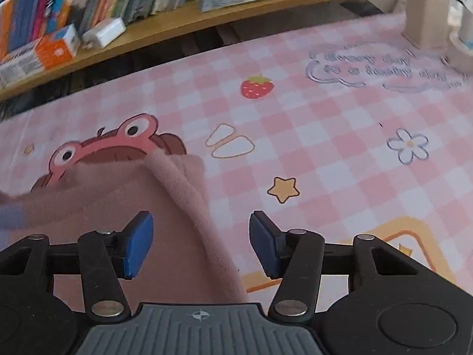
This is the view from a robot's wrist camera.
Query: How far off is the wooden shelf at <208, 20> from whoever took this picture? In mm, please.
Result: Somewhere near 425 millimetres.
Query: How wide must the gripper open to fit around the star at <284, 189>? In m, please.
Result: Around 0.025 metres across.
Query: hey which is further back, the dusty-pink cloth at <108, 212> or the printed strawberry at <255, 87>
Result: It's the printed strawberry.
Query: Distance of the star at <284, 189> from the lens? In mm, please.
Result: The depth is 248 millimetres.
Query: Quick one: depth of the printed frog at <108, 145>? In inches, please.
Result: The printed frog at <108, 145> sits about 13.6 inches away.
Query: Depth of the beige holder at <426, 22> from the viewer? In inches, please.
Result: Looks like 11.7 inches.
